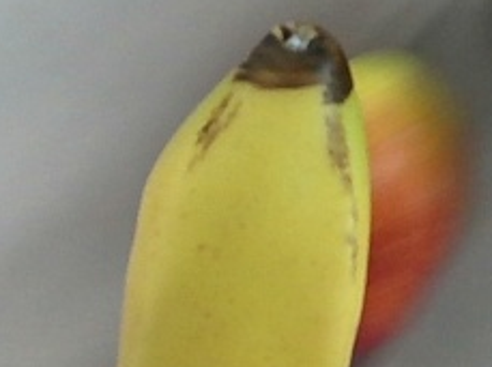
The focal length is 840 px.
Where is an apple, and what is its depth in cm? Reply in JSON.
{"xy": [411, 116], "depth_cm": 26.0}
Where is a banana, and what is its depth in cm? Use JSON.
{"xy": [246, 288], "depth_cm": 12.7}
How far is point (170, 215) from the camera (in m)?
0.131
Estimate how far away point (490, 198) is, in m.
0.318
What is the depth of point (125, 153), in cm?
29.5
